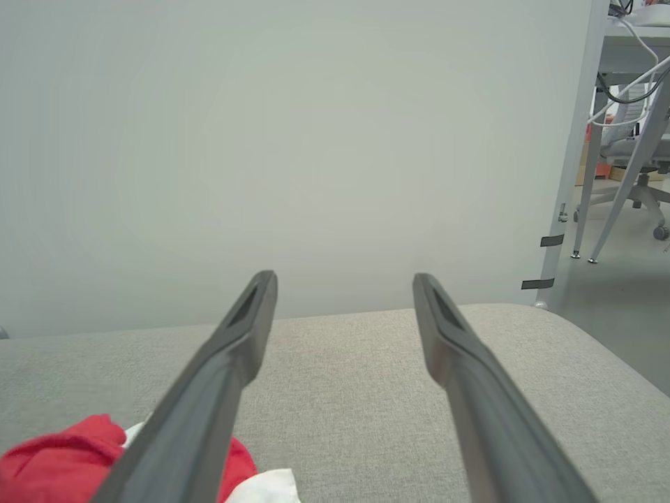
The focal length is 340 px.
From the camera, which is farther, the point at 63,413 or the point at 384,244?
the point at 384,244

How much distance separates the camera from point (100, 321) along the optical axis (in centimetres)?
71.1

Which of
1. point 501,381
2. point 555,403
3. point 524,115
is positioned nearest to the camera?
point 501,381

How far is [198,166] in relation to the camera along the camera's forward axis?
0.593 m

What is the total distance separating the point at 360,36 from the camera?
52.3 cm

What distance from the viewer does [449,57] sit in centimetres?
53.6

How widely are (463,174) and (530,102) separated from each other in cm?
15.5

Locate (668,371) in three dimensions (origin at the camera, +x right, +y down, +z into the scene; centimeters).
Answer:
(98.4, 35.3, 97.3)

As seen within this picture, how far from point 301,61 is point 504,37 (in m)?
0.321

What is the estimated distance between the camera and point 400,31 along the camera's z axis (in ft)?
1.709

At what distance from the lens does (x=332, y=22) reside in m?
0.515

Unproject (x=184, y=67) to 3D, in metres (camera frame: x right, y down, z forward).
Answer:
(-0.239, -0.292, 0.533)

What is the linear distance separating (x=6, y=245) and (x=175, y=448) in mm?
853

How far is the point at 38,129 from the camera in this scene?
56.3 centimetres

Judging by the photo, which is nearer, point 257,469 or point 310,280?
point 257,469

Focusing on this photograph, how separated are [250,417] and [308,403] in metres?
0.053

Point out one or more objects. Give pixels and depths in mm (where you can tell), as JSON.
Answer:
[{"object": "pale wall", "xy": [236, 140], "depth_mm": 579}, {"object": "garment", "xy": [49, 464]}]

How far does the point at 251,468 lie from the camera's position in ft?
0.830
